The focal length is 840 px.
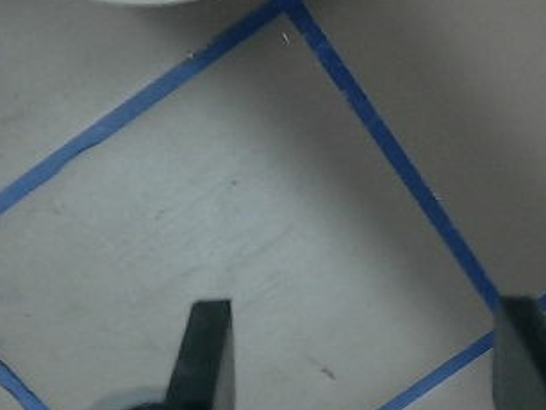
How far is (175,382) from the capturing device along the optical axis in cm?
12.2

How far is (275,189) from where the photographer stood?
44.4 cm

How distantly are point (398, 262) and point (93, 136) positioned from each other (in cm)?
18.0

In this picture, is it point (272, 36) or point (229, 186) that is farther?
point (229, 186)

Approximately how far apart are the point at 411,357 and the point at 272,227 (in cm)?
11.9

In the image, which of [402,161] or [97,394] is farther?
[97,394]

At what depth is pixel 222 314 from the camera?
14.3cm

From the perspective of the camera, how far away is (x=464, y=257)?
1.552 ft

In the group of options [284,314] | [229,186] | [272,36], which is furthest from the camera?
[284,314]

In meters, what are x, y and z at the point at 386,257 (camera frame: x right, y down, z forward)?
(0.063, 0.029, 0.467)

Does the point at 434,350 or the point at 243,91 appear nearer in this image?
the point at 243,91

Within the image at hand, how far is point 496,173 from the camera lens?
1.497ft

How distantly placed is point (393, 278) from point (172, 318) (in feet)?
0.408

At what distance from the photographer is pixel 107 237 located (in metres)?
0.443

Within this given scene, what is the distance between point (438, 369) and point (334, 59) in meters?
0.198

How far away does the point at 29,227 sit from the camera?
1.430ft

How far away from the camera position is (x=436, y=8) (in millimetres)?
418

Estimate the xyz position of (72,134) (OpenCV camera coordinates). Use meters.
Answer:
(-0.100, -0.035, 0.421)

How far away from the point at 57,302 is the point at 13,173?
0.075 metres

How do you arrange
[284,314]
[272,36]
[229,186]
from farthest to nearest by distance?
1. [284,314]
2. [229,186]
3. [272,36]

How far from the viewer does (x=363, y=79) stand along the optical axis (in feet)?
1.403

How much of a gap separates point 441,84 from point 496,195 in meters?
0.073

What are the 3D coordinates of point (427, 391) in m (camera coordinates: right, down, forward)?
(0.092, 0.110, 0.503)
